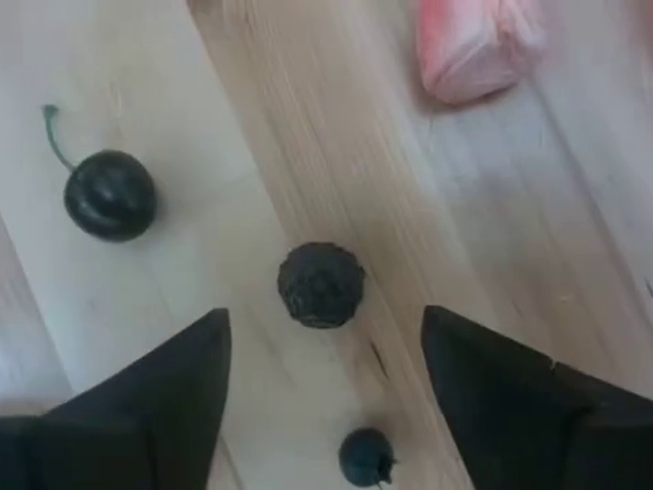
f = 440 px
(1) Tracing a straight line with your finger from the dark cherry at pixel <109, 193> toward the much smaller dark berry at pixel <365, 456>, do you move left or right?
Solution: right
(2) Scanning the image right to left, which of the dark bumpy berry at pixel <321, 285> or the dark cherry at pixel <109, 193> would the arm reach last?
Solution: the dark cherry
